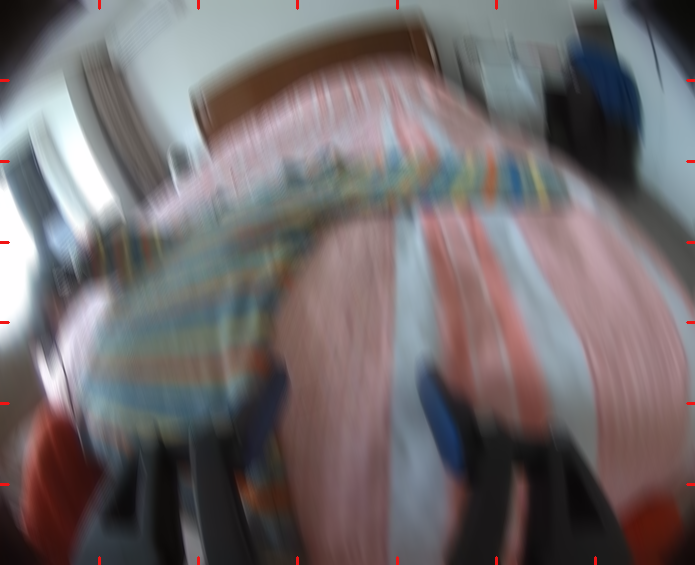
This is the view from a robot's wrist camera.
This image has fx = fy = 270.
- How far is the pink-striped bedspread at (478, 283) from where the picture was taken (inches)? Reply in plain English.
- It's 6.1 inches away.
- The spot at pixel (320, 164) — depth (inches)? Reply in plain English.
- Looks like 15.3 inches.
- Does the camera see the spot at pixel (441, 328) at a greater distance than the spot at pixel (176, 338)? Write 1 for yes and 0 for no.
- 0
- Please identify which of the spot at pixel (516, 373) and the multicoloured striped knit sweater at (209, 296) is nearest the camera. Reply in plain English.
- The spot at pixel (516, 373) is in front.
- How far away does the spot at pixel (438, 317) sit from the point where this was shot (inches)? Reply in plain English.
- The camera is 5.8 inches from the spot at pixel (438, 317).
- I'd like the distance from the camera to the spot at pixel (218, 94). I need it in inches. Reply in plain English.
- Looks like 53.6 inches.
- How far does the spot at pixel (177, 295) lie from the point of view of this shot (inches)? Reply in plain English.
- It's about 9.7 inches away.
